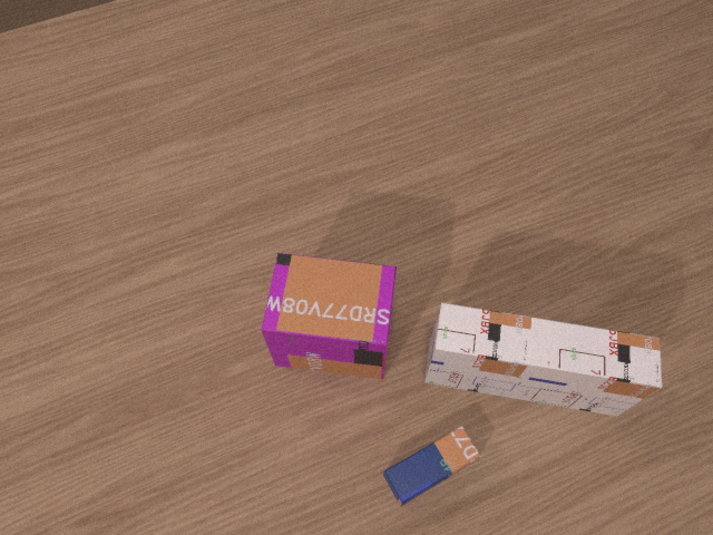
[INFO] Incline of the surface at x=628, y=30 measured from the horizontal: 0°
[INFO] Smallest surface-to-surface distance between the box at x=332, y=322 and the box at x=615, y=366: 2.7 centimeters
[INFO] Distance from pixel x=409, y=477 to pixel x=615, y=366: 13.2 centimeters
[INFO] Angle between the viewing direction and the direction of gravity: 27°
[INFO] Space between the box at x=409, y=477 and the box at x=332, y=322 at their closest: 5.2 centimeters
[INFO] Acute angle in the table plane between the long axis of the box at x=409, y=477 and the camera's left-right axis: 29°
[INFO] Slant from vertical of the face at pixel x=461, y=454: 90°
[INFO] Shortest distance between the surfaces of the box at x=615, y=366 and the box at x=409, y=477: 2.7 centimeters
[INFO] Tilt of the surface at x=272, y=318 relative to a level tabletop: 0°
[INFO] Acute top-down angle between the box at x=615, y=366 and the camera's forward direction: 79°
